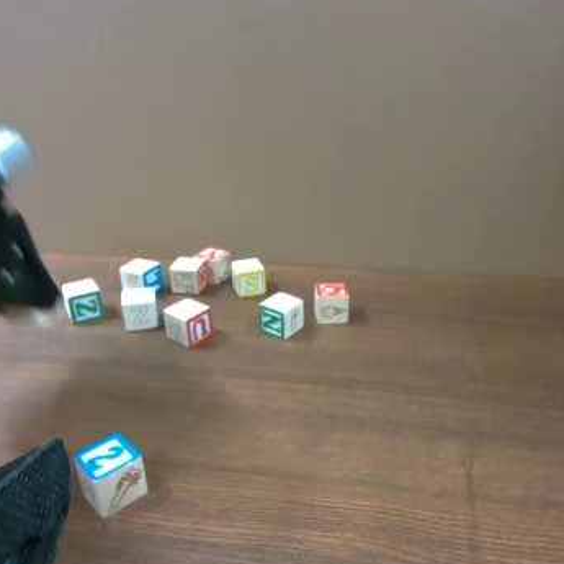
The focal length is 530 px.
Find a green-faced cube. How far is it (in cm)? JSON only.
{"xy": [80, 291], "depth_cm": 50.0}
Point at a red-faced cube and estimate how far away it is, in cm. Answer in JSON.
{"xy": [332, 290], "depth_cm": 51.4}
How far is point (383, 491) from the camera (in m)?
0.330
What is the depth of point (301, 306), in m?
0.493
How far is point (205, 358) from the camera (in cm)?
45.8
